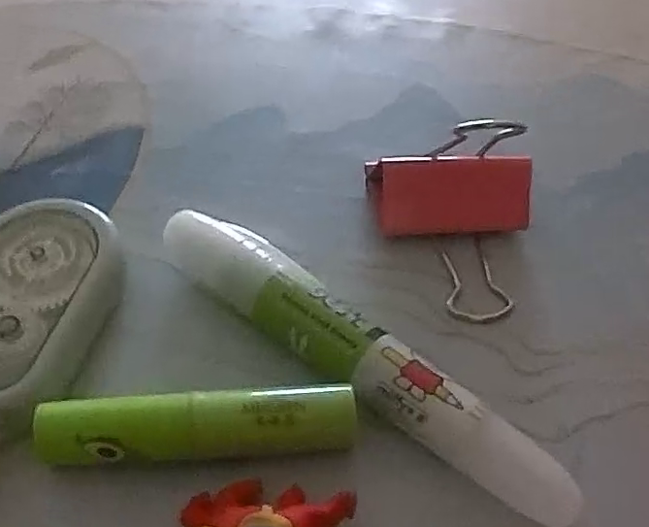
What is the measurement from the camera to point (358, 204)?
0.248 m

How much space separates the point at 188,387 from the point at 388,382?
0.055 meters

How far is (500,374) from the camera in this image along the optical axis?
201mm

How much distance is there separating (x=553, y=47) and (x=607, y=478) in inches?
9.05

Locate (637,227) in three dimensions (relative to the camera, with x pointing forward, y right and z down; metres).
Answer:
(0.248, 0.114, -0.016)

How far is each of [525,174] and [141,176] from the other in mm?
133

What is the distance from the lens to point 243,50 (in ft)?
1.045

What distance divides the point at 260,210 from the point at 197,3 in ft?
0.543

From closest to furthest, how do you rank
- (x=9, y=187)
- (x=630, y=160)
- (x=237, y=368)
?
(x=237, y=368)
(x=9, y=187)
(x=630, y=160)

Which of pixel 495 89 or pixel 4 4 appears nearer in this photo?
pixel 495 89

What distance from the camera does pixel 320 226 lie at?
23.9 cm

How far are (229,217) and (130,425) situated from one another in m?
0.092

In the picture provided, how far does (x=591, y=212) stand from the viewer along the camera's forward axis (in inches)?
9.92

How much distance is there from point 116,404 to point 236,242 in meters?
0.061

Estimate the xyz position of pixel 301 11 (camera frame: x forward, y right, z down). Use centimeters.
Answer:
(34.7, -0.9, -12.6)

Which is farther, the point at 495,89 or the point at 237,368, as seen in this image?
the point at 495,89

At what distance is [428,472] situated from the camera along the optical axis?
17.7 centimetres

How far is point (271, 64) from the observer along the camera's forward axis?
311mm

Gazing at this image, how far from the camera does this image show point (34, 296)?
7.71 inches

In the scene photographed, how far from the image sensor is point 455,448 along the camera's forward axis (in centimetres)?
17.1

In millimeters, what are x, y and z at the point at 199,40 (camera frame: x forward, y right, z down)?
(325, -55, -105)

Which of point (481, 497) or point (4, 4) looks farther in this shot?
point (4, 4)

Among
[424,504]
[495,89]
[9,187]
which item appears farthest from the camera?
[495,89]
